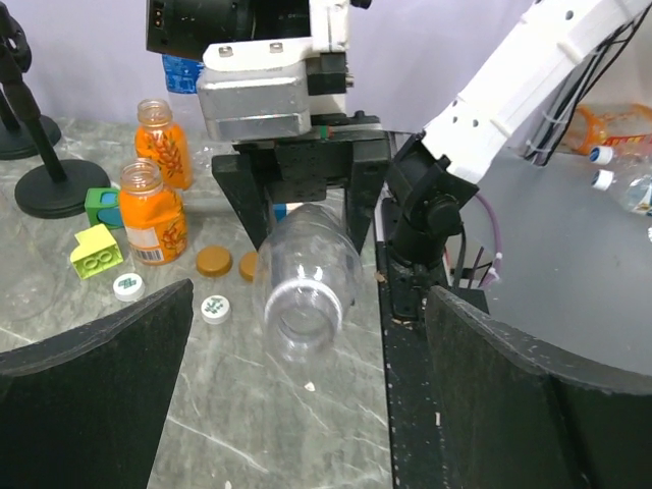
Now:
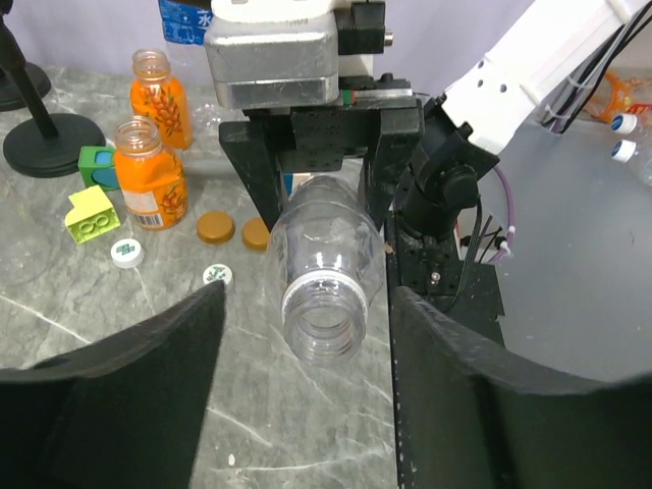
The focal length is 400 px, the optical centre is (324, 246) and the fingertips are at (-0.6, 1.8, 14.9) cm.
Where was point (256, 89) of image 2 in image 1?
[239, 124]
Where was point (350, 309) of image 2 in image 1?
[326, 313]
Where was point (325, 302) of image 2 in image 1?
[303, 305]
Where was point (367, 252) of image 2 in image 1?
[344, 265]
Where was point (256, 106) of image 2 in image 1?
[241, 139]
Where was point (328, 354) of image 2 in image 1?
[305, 353]
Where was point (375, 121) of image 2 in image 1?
[349, 152]
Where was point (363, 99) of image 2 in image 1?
[338, 133]
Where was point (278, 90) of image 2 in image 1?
[258, 124]
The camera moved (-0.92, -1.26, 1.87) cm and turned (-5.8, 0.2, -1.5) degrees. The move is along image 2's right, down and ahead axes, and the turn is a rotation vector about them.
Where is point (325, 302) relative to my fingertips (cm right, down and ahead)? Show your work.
Same point in image 1: (303, 305)
Lens distortion: small
Corrected for the turn = (303, 305) rotated by (5.8, -0.2, 1.5) degrees = (301, 264)
Parallax in y = 264 − 302 = -38 px
Pixels from centre = 264 − 246 = 18 px
Depth = (focal length × move down − pixels from centre × move ahead) / parallax = (400 × (-1.26) − 18 × 1.87) / (-38) = (-504 − 33.66) / (-38) = -537.66 / (-38) = 14.1 cm
Right of the camera = (x − centre x) × depth / focal length = (325 − 324) × 14.1 / 400 = 0.0 cm
Down from the camera = (y − centre y) × depth / focal length = (302 − 246) × 14.1 / 400 = 2.0 cm
From the fingertips = (right, down, depth) − fingertips = (0.0, 2.0, 14.1) − (-0.6, 1.8, 14.9) = (0.6, 0.2, -0.8) cm
Between the fingers? yes
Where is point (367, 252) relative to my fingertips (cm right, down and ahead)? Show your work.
Same point in image 1: (344, 265)
Lens distortion: small
Corrected for the turn = (344, 265) rotated by (5.8, -0.2, 1.5) degrees = (343, 225)
Parallax in y = 225 − 252 = -27 px
Pixels from centre = 225 − 246 = -21 px
Depth = (focal length × move down − pixels from centre × move ahead) / parallax = (400 × (-1.26) − (-21) × 1.87) / (-27) = (-504 − (-39.27)) / (-27) = -464.73 / (-27) = 17.2 cm
Right of the camera = (x − centre x) × depth / focal length = (367 − 324) × 17.2 / 400 = 1.8 cm
Down from the camera = (y − centre y) × depth / focal length = (252 − 246) × 17.2 / 400 = 0.3 cm
From the fingertips = (right, down, depth) − fingertips = (1.8, 0.3, 17.2) − (-0.6, 1.8, 14.9) = (2.4, -1.5, 2.3) cm
Between the fingers? no
